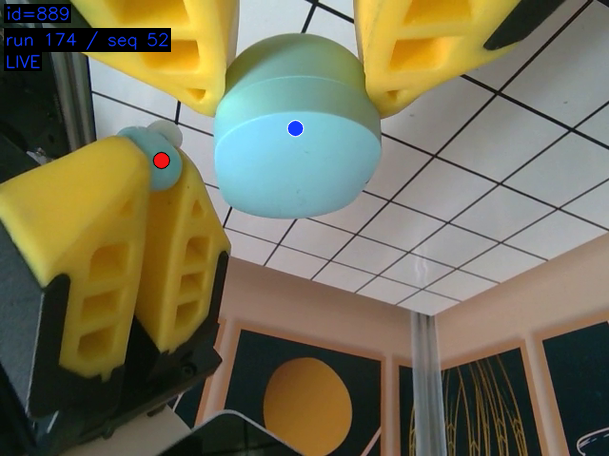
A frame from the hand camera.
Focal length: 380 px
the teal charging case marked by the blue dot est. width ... 35 millimeters.
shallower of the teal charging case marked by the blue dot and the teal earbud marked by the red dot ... The teal charging case.
